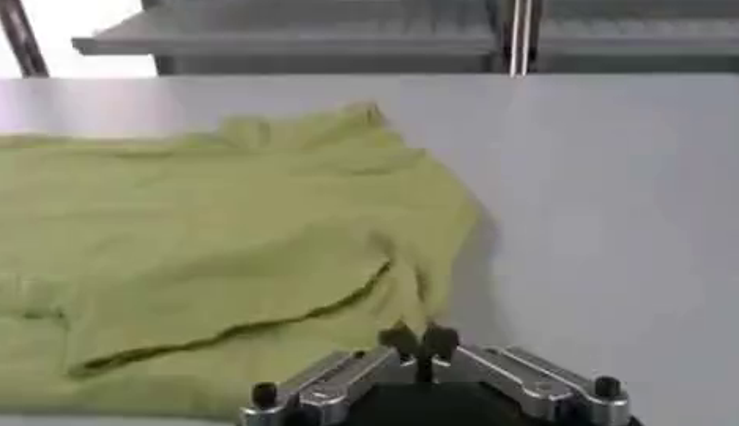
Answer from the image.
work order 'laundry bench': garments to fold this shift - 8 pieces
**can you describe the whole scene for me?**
a yellowish-green garment is spread out with some folds on a light grey surface, mostly on the left side. a metal gripper with dark tips comes in from the bottom, right by the fabric's edge. behind the table there are grey shelves with metal posts.

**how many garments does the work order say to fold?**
8 pieces

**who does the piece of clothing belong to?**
can't tell from the photo

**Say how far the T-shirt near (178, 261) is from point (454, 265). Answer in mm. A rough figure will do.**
161 mm.

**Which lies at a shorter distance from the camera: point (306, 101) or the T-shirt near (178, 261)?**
The T-shirt near (178, 261).

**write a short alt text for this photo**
a robot gripper reaches toward a rumpled green garment on a pale table.

